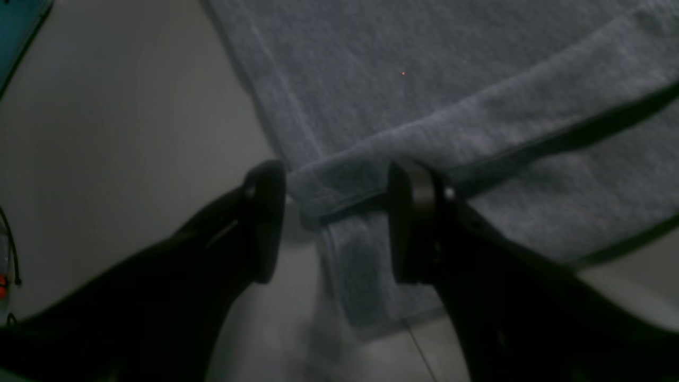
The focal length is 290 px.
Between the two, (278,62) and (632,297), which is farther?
(278,62)

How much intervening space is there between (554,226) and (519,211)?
0.044ft

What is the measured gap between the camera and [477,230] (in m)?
0.073

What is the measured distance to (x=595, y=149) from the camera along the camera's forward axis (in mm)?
113

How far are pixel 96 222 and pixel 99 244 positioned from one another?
0.020 meters

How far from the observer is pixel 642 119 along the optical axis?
10.8cm

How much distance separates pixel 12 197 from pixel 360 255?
0.423 metres

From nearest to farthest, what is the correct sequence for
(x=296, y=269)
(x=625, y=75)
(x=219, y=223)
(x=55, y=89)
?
(x=219, y=223), (x=625, y=75), (x=296, y=269), (x=55, y=89)

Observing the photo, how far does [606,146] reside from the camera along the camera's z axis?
112mm

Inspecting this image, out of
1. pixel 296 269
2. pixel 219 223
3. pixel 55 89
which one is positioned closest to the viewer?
pixel 219 223

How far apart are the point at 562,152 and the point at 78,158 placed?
0.361 meters

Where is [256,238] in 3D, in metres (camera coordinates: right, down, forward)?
(-0.026, 0.013, 0.085)

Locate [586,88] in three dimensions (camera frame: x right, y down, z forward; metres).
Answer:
(0.095, -0.041, 0.112)

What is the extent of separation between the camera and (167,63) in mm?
208

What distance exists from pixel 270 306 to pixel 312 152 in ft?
0.310

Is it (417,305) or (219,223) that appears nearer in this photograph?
(219,223)

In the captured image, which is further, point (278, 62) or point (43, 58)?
point (43, 58)

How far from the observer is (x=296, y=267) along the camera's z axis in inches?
6.46

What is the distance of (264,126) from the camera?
17.1 centimetres

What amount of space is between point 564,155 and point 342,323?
128mm

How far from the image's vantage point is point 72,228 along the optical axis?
0.263m

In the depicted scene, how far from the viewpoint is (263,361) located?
17.2cm

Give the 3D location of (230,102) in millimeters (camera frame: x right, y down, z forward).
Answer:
(-73, -58, 182)
